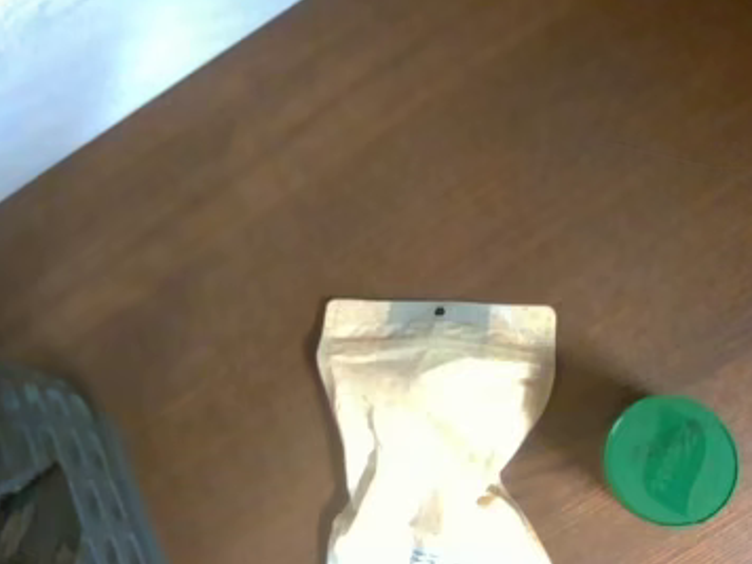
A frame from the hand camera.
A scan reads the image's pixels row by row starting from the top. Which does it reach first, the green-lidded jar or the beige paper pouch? the beige paper pouch
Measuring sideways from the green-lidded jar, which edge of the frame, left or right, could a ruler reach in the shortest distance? right
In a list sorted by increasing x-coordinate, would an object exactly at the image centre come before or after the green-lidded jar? before
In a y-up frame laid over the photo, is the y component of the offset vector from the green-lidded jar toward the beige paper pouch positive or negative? positive
